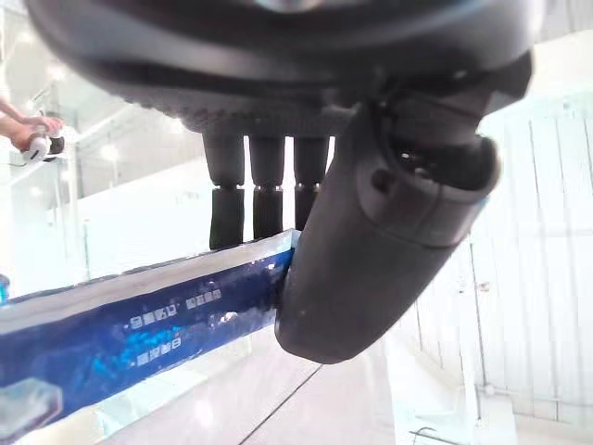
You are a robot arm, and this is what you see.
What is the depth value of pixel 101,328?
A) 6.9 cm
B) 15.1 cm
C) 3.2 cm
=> A)
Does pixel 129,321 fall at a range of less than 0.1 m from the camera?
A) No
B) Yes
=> B)
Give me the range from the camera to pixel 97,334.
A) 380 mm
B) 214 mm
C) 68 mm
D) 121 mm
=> C)
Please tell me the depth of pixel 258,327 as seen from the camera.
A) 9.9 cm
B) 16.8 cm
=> A)
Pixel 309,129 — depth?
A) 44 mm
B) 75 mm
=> B)
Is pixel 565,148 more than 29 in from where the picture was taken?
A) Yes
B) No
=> A)
